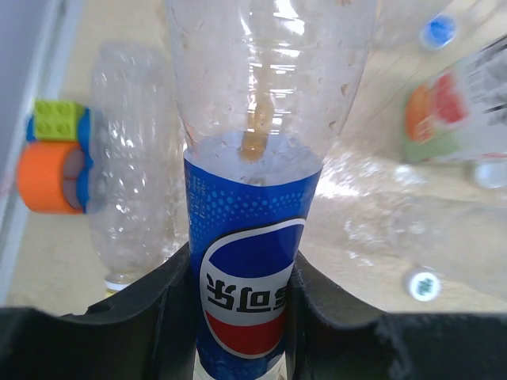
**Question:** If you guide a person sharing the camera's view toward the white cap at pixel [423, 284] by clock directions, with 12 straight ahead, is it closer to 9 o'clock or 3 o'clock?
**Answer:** 3 o'clock

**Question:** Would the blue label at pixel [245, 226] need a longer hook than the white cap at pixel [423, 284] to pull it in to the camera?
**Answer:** no

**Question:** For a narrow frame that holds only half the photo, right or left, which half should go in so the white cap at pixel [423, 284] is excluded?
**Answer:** left

